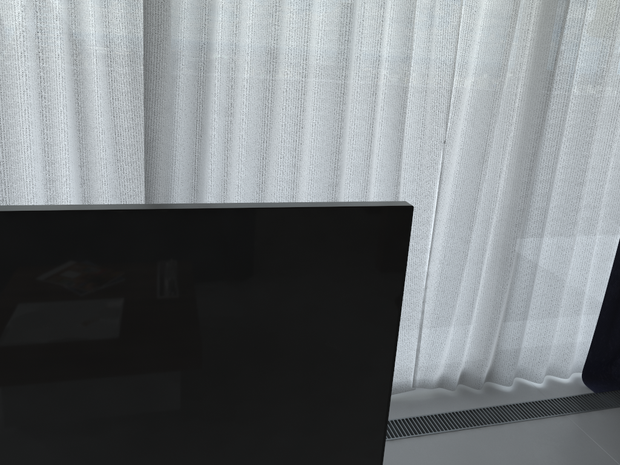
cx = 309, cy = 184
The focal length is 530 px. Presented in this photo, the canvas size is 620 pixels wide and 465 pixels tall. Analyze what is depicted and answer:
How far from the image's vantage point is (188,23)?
1736 mm

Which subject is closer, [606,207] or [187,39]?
[187,39]

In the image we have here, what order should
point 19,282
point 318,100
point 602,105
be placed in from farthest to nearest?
point 602,105
point 318,100
point 19,282

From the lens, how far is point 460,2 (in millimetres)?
1929

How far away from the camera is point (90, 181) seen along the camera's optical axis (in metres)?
1.75

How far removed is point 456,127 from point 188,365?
1.70 m

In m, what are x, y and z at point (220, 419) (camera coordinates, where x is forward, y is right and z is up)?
(0.58, -0.10, -0.25)

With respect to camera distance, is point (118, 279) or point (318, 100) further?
point (318, 100)

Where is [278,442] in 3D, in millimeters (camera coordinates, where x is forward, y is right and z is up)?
(604, -35, -292)

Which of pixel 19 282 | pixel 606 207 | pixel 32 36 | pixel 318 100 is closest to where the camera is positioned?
pixel 19 282

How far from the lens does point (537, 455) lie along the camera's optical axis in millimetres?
2047

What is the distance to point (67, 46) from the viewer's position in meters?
1.65

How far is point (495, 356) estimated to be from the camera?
2443 millimetres

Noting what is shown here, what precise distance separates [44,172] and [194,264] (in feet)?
4.65

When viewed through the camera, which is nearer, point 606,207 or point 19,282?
point 19,282

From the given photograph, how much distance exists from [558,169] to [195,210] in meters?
2.14

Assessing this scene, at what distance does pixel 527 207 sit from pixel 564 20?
2.50 ft

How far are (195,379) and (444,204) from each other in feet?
5.67

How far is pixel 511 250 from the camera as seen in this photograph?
2.25m

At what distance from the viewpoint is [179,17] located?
1737 mm

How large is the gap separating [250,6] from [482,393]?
1922mm

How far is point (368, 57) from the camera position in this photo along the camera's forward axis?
191 cm

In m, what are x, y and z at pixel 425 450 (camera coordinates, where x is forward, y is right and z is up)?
(2.03, 0.44, -1.01)
